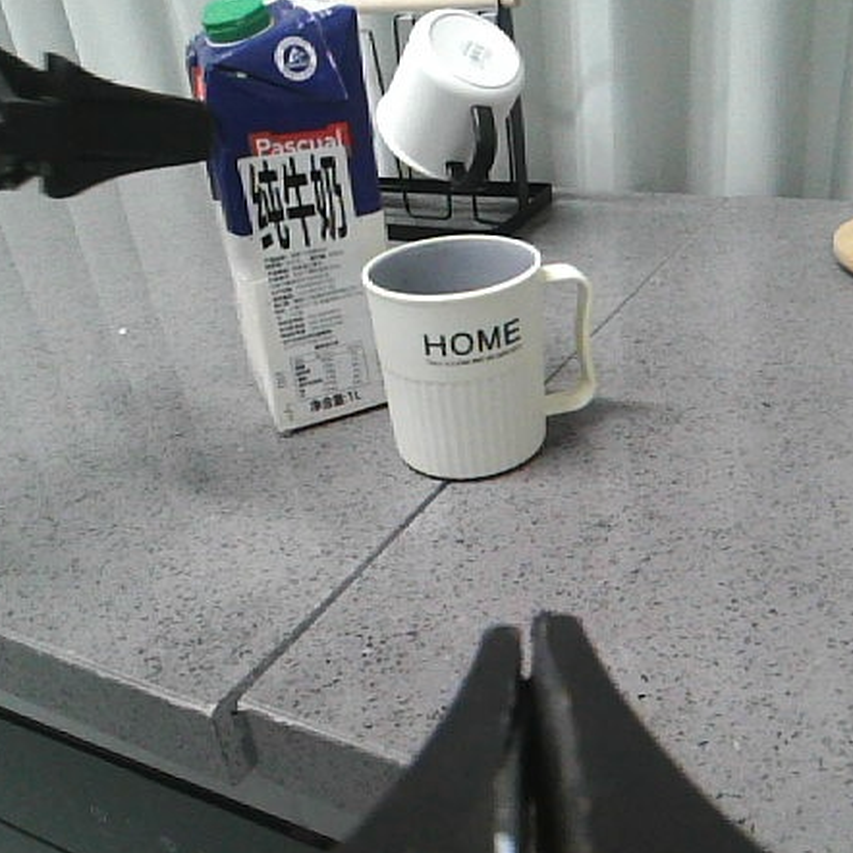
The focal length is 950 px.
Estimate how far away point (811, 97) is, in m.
0.777
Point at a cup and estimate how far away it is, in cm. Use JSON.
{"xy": [456, 302], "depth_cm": 40.2}
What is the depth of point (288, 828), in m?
0.360
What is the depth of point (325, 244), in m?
0.465
